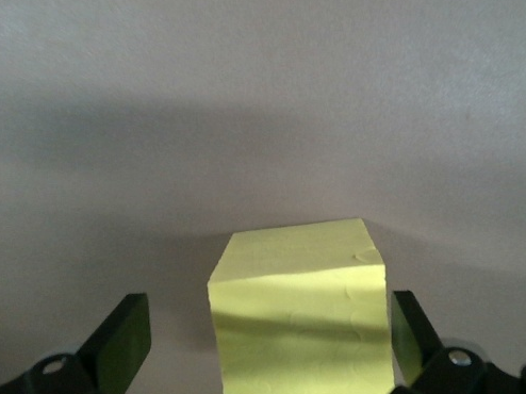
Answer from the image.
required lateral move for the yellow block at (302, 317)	Right
